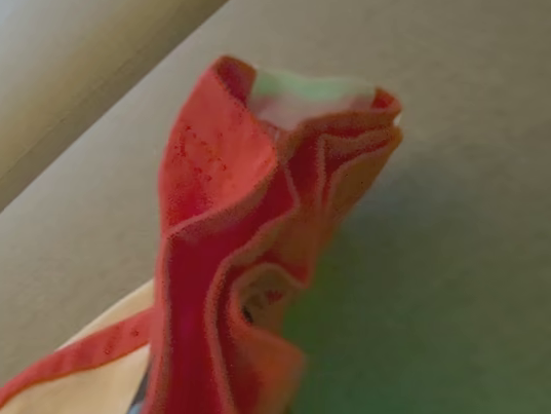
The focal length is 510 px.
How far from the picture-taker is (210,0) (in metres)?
0.47

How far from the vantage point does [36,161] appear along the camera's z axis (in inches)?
19.17

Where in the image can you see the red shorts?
(222, 272)

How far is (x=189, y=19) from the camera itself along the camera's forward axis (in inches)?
18.61

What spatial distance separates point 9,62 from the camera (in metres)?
0.61

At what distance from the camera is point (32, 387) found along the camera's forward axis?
14.4 cm

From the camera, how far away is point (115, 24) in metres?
0.49

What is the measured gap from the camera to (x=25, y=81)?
53.6 cm

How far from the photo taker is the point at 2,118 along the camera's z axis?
0.52 metres
